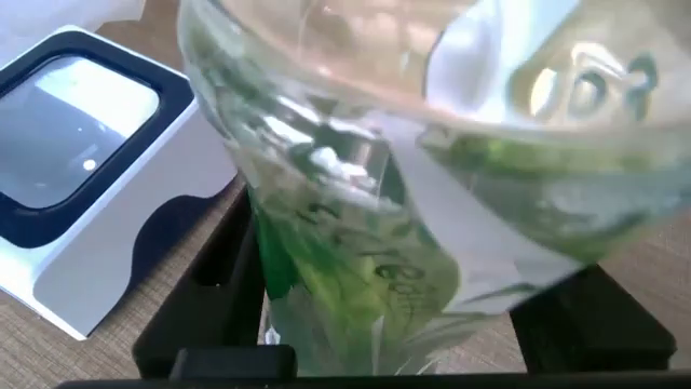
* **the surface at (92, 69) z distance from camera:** 17.5 centimeters.
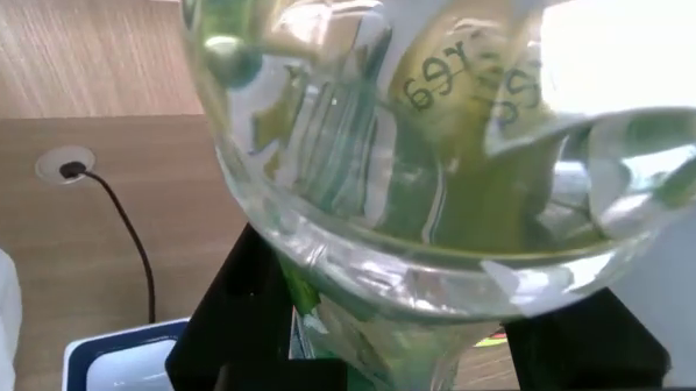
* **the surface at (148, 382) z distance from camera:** 28.4 centimeters.
